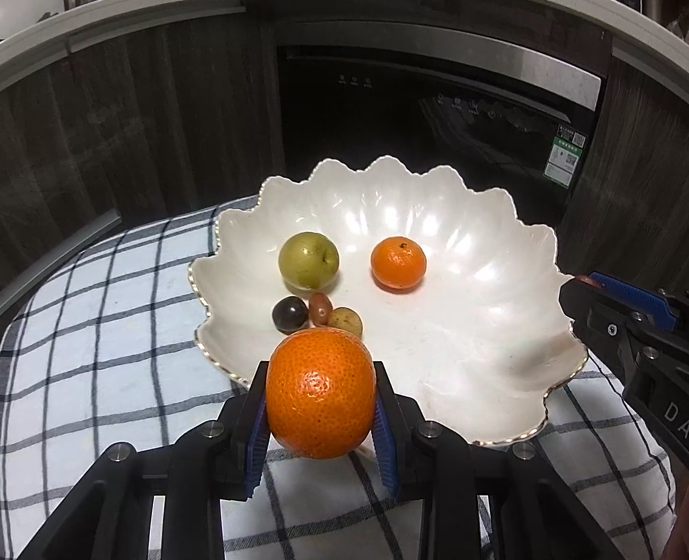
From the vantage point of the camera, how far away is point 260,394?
90 millimetres

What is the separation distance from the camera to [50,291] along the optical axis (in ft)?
0.834

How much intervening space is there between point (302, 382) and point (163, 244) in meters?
0.305

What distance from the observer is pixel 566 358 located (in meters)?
0.163

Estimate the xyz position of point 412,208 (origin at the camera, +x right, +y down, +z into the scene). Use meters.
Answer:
(0.070, -0.072, 0.314)

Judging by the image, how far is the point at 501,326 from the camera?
236mm

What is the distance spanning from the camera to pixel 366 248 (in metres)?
0.306

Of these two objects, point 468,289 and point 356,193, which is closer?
point 468,289

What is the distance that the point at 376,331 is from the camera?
24.0 cm

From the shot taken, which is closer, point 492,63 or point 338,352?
point 338,352

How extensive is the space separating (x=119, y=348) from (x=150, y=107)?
45.4cm

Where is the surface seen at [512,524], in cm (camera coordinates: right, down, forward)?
(3.8, 5.2, 4.7)

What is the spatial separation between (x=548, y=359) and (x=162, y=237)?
39.3 centimetres

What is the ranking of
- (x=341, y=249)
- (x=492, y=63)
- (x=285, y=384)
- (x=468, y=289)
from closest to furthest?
(x=285, y=384) < (x=468, y=289) < (x=341, y=249) < (x=492, y=63)

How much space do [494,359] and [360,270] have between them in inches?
5.47

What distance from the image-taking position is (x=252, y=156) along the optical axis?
2.260ft

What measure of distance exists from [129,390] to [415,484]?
230 millimetres

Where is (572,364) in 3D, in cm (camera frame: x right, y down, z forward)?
(14.1, 5.0, 15.3)

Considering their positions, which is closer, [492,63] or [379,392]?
[379,392]

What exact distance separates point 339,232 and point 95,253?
30.2 cm

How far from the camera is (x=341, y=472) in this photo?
171 millimetres

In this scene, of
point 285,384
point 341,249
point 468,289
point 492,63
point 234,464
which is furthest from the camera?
point 492,63

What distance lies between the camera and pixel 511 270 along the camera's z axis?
0.259m
